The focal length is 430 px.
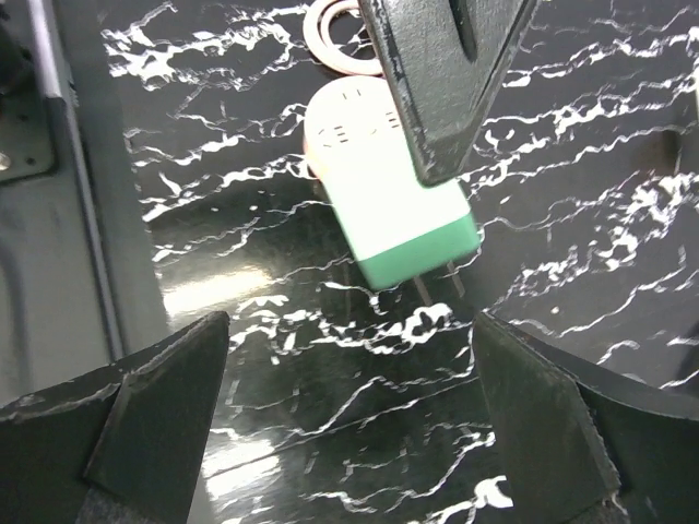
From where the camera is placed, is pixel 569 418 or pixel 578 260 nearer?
pixel 569 418

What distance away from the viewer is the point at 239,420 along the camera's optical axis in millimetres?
293

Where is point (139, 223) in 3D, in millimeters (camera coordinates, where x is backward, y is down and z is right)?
(-326, -33, -164)

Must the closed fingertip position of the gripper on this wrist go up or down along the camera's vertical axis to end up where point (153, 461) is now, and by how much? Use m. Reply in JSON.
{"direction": "down", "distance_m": 0.024}

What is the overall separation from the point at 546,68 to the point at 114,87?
15.95 inches

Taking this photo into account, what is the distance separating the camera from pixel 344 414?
0.303m

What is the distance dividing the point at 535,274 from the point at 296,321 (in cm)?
20.1

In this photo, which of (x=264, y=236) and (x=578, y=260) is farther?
(x=578, y=260)

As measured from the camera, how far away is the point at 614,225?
38.1 cm

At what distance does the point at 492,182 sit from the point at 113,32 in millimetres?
359

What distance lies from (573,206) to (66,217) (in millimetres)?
419

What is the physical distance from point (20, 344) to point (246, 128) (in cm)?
22.9

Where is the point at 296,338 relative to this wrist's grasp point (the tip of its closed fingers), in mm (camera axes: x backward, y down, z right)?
(-166, 34, -40)

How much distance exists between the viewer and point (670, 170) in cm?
40.8

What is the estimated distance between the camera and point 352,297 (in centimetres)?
32.9

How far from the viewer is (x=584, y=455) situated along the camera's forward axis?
77 mm

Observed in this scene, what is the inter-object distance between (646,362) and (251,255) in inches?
12.95

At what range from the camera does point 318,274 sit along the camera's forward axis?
33.1 cm

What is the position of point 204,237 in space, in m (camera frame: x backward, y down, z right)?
(-0.328, -0.022, -0.115)

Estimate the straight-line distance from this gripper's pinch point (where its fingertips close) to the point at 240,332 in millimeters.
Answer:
183

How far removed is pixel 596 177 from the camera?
0.394 metres

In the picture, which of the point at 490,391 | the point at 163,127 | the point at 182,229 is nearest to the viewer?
the point at 490,391

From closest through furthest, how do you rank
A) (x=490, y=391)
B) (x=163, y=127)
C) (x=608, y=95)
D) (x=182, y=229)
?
(x=490, y=391), (x=182, y=229), (x=163, y=127), (x=608, y=95)

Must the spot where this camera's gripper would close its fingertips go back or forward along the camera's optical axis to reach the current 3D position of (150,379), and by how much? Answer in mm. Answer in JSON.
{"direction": "back", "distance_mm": 57}

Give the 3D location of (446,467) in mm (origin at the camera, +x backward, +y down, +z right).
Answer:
(-301, 143, 65)

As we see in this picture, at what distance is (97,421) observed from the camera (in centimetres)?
7.4
